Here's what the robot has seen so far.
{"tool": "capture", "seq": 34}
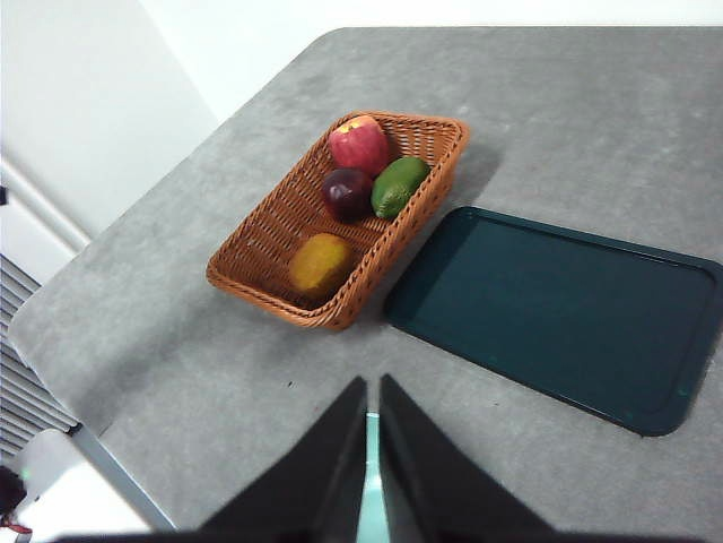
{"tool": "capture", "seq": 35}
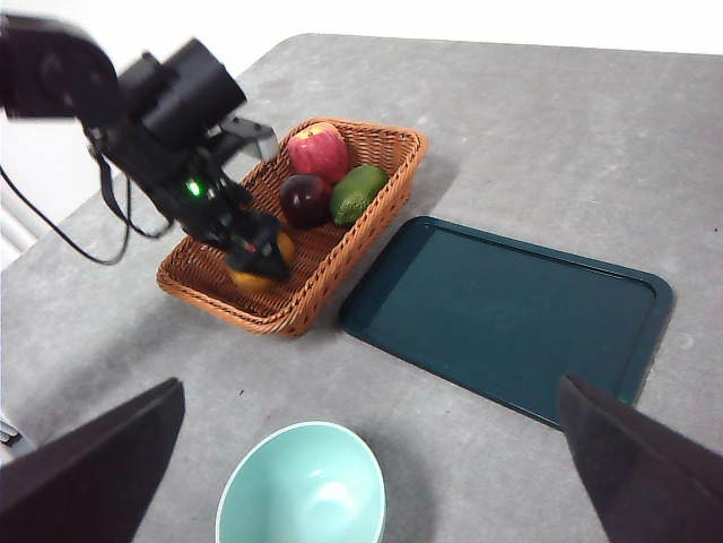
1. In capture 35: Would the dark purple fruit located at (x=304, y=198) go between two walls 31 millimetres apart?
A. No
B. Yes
A. No
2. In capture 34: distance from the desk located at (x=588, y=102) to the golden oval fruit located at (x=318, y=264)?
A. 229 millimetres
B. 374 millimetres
B. 374 millimetres
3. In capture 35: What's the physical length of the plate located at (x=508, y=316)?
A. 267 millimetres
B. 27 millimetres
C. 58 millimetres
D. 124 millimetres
A. 267 millimetres
